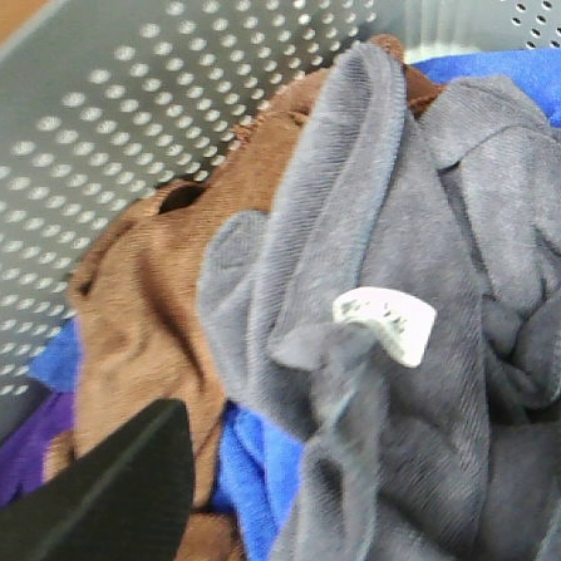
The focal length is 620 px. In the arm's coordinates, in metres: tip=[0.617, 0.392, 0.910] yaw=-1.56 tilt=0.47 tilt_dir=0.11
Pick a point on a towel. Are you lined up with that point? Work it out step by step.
Towel: at (496, 303)
Spot straight below the gripper: (370, 420)
Offset right in the picture ≈ 0.048 m
Offset up in the picture ≈ 0.033 m
Picture right, in the arm's axes = (cos(yaw), sin(yaw)) = (cos(-1.56), sin(-1.56)) = (0.011, -1.000)
Picture up, in the arm's axes = (-sin(yaw), cos(yaw)) = (1.000, 0.011)
Move = offset right × picture right + offset up × picture up = 0.048 × (0.011, -1.000) + 0.033 × (1.000, 0.011) = (0.034, -0.048) m
New position = tip + move = (0.617, 0.392) + (0.034, -0.048) = (0.651, 0.344) m
Length of the move = √(0.034² + (-0.048)²) = 0.059 m
Lined up (within 0.02 m)? 0.059 ≥ 0.02, so no
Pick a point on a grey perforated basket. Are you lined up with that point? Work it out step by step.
Grey perforated basket: at (108, 113)
Spot straight below the gripper: (370, 420)
Offset right in the picture ≈ -0.088 m
Offset up in the picture ≈ 0.091 m
Picture right, in the arm's axes = (cos(yaw), sin(yaw)) = (cos(-1.56), sin(-1.56)) = (0.011, -1.000)
Picture up, in the arm's axes = (-sin(yaw), cos(yaw)) = (1.000, 0.011)
Move = offset right × picture right + offset up × picture up = -0.088 × (0.011, -1.000) + 0.091 × (1.000, 0.011) = (0.090, 0.089) m
New position = tip + move = (0.617, 0.392) + (0.090, 0.089) = (0.707, 0.481) m
Length of the move = √(0.090² + 0.089²) = 0.127 m
Lined up (within 0.02 m)? 0.127 ≥ 0.02, so no
